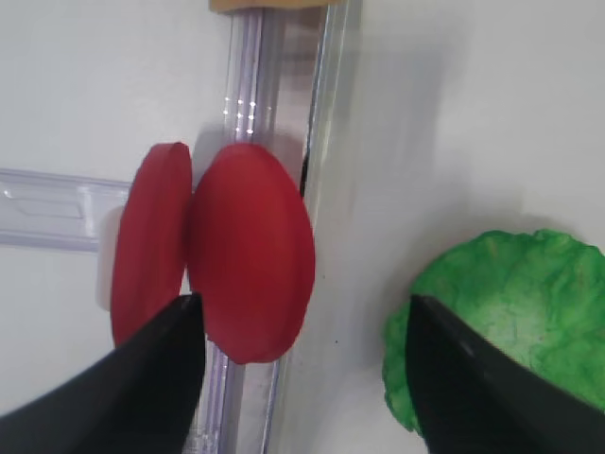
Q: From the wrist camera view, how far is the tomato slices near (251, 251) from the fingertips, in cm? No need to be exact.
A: 4 centimeters
